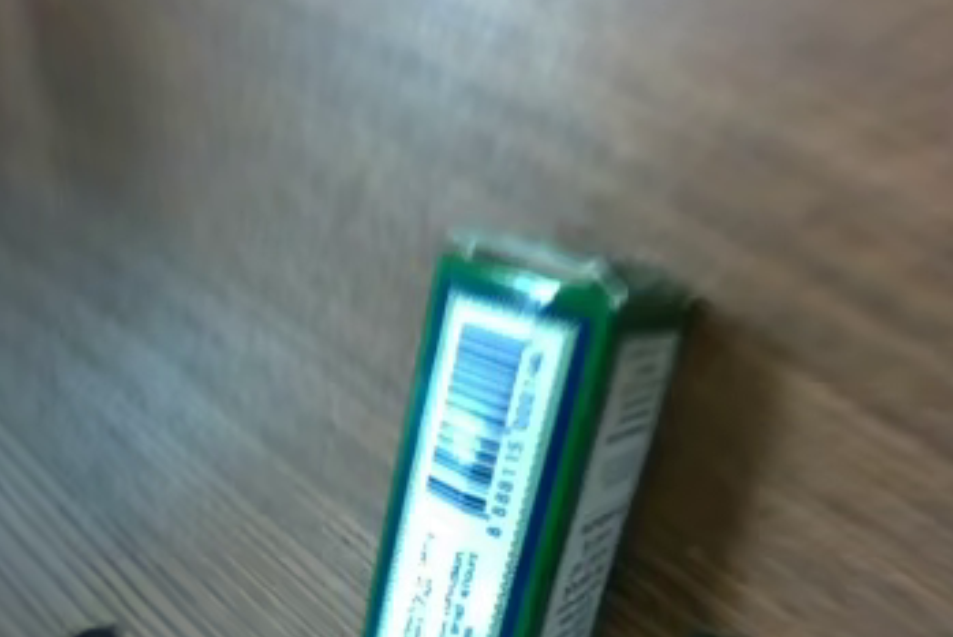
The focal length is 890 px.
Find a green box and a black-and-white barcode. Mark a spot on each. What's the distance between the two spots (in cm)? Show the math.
Green box: at (552, 334), depth: about 10.5 cm
Black-and-white barcode: at (492, 351), depth: about 10.9 cm
Difference across the image: about 0.7 cm
Depth difference = 10.9 - 10.5 = 0.4 cm
Straight-line distance = sqrt(difference across the image^2 + depth difference^2) = sqrt(0.7^2 + 0.4^2) = 0.8 cm
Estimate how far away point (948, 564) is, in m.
0.12
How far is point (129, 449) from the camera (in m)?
0.20
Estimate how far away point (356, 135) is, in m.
0.16
